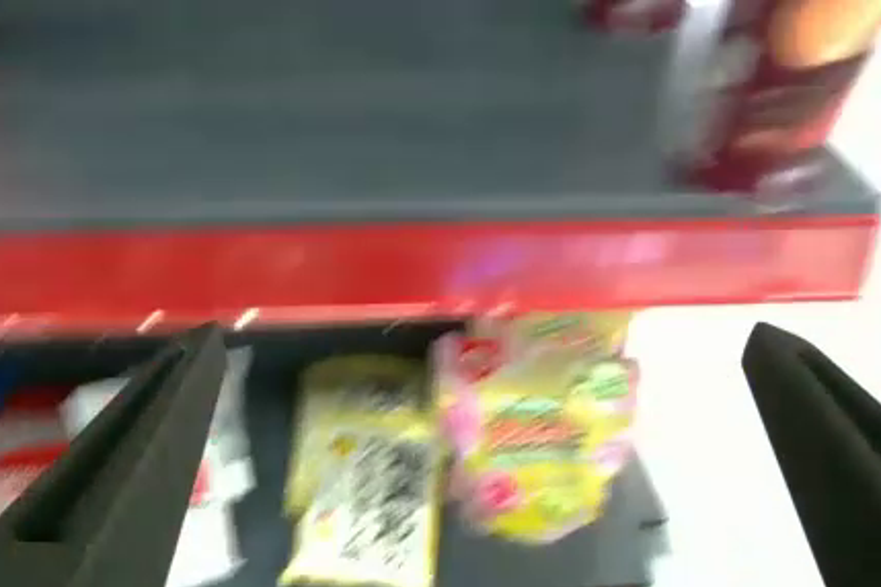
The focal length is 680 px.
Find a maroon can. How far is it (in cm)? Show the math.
Location: (793, 48)
Endpoints: (717, 43), (838, 108)
Size in pixels = √((838 - 717)² + (108 - 43)²) = 137 px
Physical size ≈ 5.4 cm
Depth = focal length × physical size / size in pixels = 680 × 5.4 / 137 = 26.8 cm
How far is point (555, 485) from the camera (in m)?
0.623
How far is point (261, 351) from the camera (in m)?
0.785
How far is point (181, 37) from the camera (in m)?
0.416
